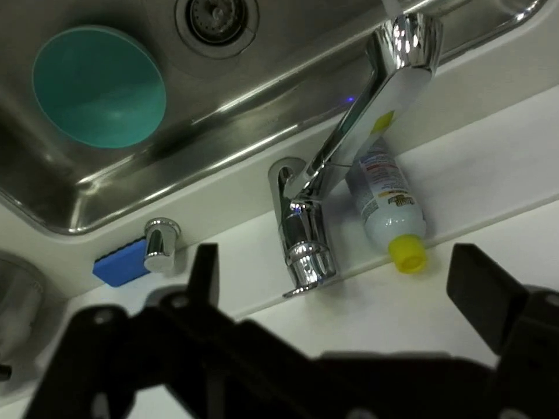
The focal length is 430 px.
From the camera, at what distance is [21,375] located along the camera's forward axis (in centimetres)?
64.4

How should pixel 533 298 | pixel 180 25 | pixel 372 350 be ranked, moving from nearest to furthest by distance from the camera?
pixel 533 298, pixel 372 350, pixel 180 25

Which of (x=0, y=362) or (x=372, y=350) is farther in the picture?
(x=0, y=362)

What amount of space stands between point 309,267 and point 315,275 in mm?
10

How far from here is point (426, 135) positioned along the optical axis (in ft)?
1.887

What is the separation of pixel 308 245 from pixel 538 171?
0.865 feet

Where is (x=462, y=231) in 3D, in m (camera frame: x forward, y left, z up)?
(0.479, -0.198, -0.024)

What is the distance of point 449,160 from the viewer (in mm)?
547

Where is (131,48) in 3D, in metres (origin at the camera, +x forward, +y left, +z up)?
(0.571, 0.202, 0.220)

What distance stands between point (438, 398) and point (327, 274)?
369 mm

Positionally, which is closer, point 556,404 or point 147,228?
point 556,404

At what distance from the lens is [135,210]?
2.021 feet

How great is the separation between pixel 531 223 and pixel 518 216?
1.5 centimetres

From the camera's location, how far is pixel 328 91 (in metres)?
0.583

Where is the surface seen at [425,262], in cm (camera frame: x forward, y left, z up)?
(43.9, -14.6, -5.3)

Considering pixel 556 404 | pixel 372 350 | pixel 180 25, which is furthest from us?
pixel 180 25

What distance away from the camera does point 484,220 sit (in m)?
0.474

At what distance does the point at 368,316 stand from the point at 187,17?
45.4 centimetres

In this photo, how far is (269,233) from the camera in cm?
60.4

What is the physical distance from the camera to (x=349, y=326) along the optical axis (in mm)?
472

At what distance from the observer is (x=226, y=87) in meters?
0.651

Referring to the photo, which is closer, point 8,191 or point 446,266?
point 446,266

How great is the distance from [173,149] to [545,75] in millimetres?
508
